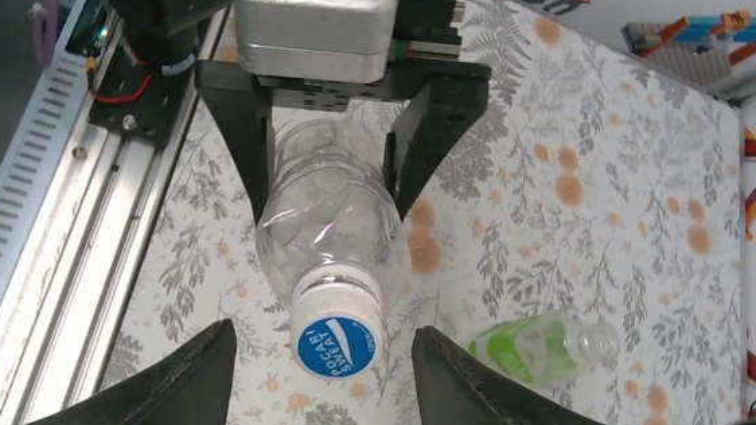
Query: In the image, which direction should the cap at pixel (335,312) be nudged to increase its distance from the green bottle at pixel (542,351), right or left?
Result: left
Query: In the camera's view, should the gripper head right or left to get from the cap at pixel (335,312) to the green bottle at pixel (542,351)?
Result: right
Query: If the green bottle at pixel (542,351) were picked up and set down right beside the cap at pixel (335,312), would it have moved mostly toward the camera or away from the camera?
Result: toward the camera
